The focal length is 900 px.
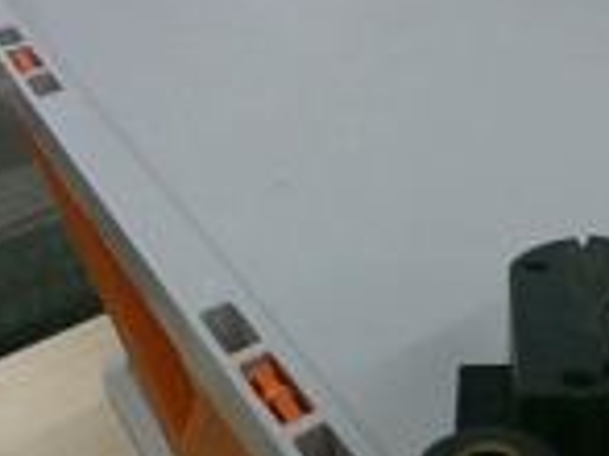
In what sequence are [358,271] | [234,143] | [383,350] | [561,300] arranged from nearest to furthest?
1. [561,300]
2. [383,350]
3. [358,271]
4. [234,143]

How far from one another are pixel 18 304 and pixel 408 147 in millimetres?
1368

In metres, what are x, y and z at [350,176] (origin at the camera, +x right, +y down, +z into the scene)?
(0.008, -0.008, 0.145)

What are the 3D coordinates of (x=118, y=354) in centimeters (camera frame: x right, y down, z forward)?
(-6.7, 4.8, 36.1)

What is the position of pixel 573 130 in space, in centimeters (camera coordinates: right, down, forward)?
(4.6, -1.7, 14.9)

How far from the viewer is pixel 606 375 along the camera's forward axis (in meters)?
0.073

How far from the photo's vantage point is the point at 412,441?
0.092 meters

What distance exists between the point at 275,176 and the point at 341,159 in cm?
1.1

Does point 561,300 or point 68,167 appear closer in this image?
point 561,300

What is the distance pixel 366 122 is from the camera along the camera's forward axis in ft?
0.530

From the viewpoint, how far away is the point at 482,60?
6.86 inches

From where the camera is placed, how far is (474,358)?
0.099 metres

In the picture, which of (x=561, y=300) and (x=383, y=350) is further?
(x=383, y=350)

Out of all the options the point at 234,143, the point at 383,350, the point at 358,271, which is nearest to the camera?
the point at 383,350

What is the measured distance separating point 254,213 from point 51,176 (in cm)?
7.7

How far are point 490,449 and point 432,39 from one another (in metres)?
0.127

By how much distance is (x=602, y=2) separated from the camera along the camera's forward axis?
0.186m

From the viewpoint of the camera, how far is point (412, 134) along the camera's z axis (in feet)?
0.506

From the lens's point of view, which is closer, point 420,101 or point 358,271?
point 358,271

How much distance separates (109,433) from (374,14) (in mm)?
208

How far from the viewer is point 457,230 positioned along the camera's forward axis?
0.125 metres

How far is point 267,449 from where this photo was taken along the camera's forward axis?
4.33 inches

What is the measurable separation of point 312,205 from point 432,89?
0.136 feet
